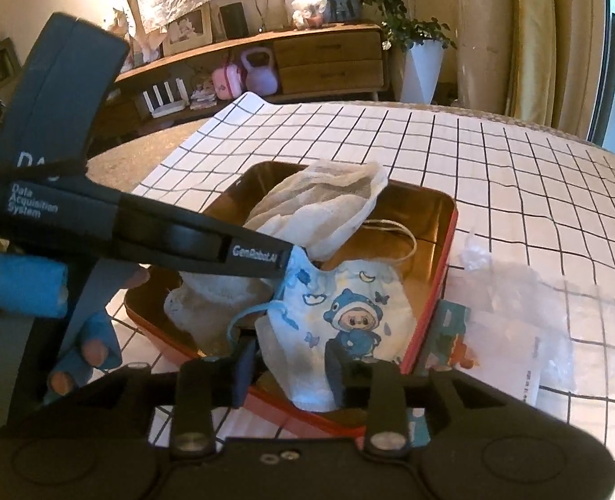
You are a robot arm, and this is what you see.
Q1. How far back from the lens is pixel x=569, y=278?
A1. About 22.9 centimeters.

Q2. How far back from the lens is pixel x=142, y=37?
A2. About 138.3 centimeters.

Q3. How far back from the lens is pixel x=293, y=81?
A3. About 142.6 centimeters.

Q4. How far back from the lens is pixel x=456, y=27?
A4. About 120.6 centimeters.

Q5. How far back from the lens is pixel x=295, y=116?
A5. About 51.8 centimeters.

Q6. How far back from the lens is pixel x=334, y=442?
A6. About 5.6 centimeters.

